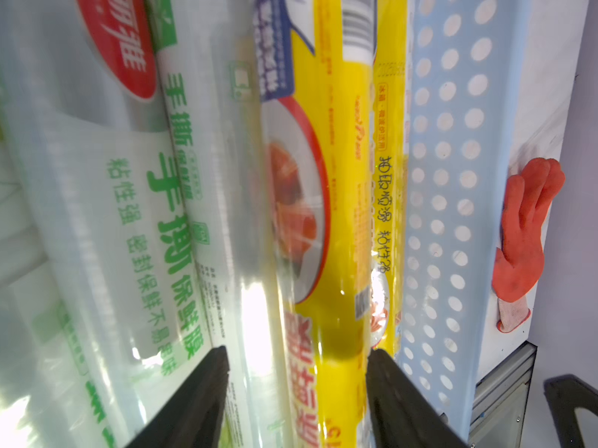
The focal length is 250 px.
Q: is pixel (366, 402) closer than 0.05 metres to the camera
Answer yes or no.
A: no
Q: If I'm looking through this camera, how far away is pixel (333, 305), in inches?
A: about 3.5 inches
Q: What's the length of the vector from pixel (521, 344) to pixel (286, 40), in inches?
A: about 24.1 inches
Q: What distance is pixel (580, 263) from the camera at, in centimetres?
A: about 36.9 centimetres
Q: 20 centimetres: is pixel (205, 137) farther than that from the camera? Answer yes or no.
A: no
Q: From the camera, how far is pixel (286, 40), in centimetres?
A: about 6.8 centimetres
